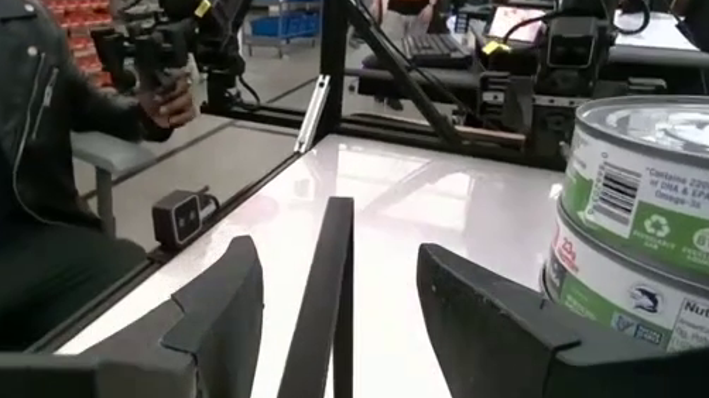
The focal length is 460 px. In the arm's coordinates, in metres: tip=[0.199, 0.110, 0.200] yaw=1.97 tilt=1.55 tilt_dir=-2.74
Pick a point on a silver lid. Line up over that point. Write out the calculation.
Silver lid: at (691, 127)
Going straight down, the gripper lands at: (337, 351)
Error right in the image ≈ 0.103 m
Error up in the image ≈ 0.034 m
Image right, in the arm's axes = (cos(yaw), sin(yaw)) = (cos(1.97), sin(1.97)) = (-0.389, 0.921)
Image up, in the arm's axes = (-sin(yaw), cos(yaw)) = (-0.921, -0.389)
Move = error right × image right + error up × image up = 0.103 × (-0.389, 0.921) + 0.034 × (-0.921, -0.389) = (-0.071, 0.082) m
New position = tip + move = (0.199, 0.110) + (-0.071, 0.082) = (0.128, 0.192) m
Length of the move = √((-0.071)² + 0.082²) = 0.108 m
Already lined up (within 0.02 m)? 0.108 ≥ 0.02, so no
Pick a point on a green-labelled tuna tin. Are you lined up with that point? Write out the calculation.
Green-labelled tuna tin: at (653, 198)
Going straight down, the gripper lands at: (337, 351)
Error right in the image ≈ 0.082 m
Error up in the image ≈ 0.014 m
Image right, in the arm's axes = (cos(yaw), sin(yaw)) = (cos(1.97), sin(1.97)) = (-0.389, 0.921)
Image up, in the arm's axes = (-sin(yaw), cos(yaw)) = (-0.921, -0.389)
Move = error right × image right + error up × image up = 0.082 × (-0.389, 0.921) + 0.014 × (-0.921, -0.389) = (-0.045, 0.070) m
New position = tip + move = (0.199, 0.110) + (-0.045, 0.070) = (0.154, 0.180) m
Length of the move = √((-0.045)² + 0.070²) = 0.083 m
Lined up (within 0.02 m)? 0.083 ≥ 0.02, so no
